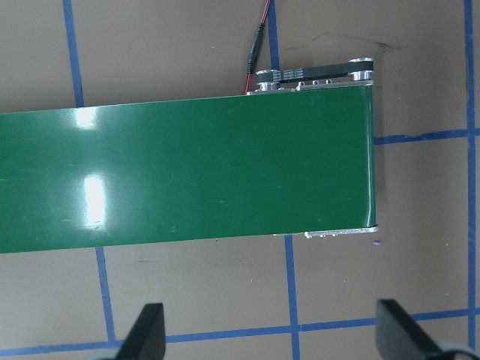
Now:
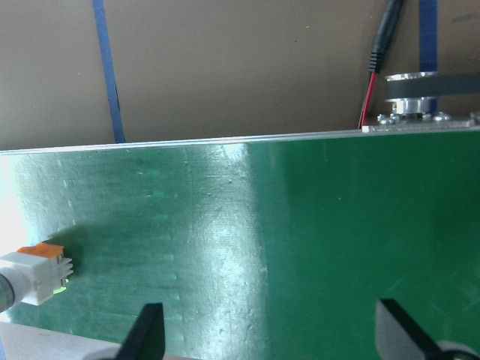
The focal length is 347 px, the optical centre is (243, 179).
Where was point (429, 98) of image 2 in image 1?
[276, 82]
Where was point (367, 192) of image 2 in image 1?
[251, 125]
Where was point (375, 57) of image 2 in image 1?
[249, 65]
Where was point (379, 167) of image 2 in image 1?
[255, 112]
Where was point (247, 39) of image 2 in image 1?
[177, 51]
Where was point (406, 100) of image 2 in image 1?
[266, 83]
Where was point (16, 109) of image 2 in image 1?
out of view
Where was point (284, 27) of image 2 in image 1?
[199, 46]
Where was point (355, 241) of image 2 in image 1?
[246, 152]
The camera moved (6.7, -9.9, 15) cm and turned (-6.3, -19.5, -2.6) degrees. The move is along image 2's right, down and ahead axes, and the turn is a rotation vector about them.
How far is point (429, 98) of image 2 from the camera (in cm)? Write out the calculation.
Match in image 1: (276, 82)
Lens distortion: small
With the camera's turn undone = (276, 82) rotated by (6.3, 19.5, 2.6) degrees = (415, 31)
Shift in y = 31 - 98 = -67 px
Pixels from centre = 31 - 179 = -148 px
Depth = (focal length * move down - pixels from centre * move ahead) / shift = (347 * (-9.9) - (-148) * 15) / (-67) = (-3435.3 - (-2220)) / (-67) = -1215.3 / (-67) = 18.1 cm
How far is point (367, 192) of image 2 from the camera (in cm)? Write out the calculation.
Match in image 1: (251, 125)
Lens distortion: small
With the camera's turn undone = (251, 125) rotated by (6.3, 19.5, 2.6) degrees = (381, 83)
Shift in y = 83 - 192 = -109 px
Pixels from centre = 83 - 179 = -96 px
Depth = (focal length * move down - pixels from centre * move ahead) / shift = (347 * (-9.9) - (-96) * 15) / (-109) = (-3435.3 - (-1440)) / (-109) = -1995.3 / (-109) = 18.3 cm
